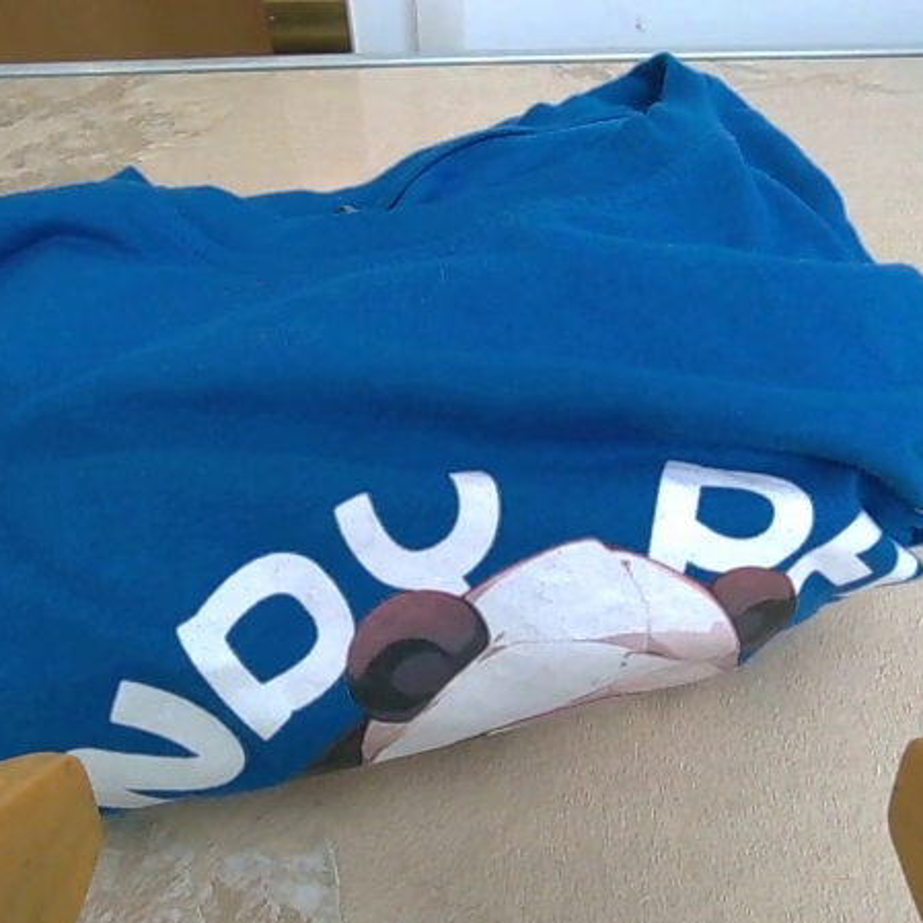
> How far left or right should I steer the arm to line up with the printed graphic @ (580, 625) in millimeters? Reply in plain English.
Should be 17 mm to the right.
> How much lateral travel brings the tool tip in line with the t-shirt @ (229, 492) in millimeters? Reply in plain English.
Approximately 47 mm to the left.
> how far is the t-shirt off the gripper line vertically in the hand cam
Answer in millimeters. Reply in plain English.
6 mm up in the tool frame.
